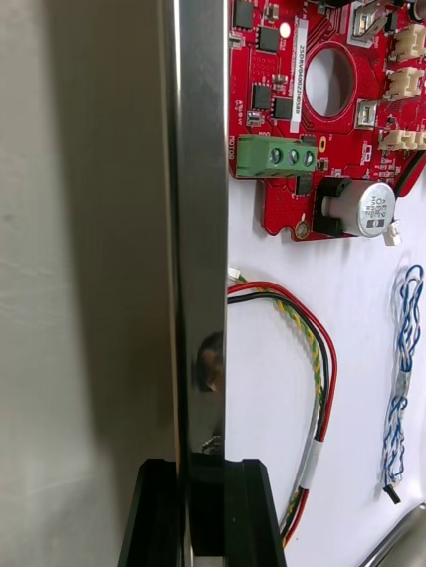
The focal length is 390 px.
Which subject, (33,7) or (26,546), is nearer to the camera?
(33,7)

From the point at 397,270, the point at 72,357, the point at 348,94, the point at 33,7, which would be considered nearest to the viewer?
the point at 33,7

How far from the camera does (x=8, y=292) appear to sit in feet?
0.275

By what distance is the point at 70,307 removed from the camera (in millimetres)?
94

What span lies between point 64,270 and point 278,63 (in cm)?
8.5

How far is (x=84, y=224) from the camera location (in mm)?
91

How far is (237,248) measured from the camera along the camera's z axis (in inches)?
5.12

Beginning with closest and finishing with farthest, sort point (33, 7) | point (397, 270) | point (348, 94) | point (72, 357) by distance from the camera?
point (33, 7)
point (72, 357)
point (348, 94)
point (397, 270)

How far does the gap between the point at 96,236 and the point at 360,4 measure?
0.373ft

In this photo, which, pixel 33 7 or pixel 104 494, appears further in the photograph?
pixel 104 494

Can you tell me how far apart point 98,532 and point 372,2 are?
18.9 cm

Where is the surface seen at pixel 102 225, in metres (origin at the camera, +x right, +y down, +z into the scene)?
(-0.027, -0.014, 0.094)

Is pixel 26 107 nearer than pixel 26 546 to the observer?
Yes

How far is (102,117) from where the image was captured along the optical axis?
3.44 inches

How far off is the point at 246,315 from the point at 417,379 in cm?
18.5

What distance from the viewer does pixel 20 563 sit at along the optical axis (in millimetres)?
103

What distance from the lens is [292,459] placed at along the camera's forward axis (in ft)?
0.613

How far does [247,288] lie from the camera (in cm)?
13.6

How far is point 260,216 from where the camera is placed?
132 mm

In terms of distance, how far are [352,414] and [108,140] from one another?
193 mm

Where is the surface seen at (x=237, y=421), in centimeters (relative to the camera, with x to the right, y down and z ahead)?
(1.0, 5.4, 15.5)

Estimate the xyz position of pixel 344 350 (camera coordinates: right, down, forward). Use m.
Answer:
(0.064, 0.033, 0.192)

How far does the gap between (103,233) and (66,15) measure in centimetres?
4.5
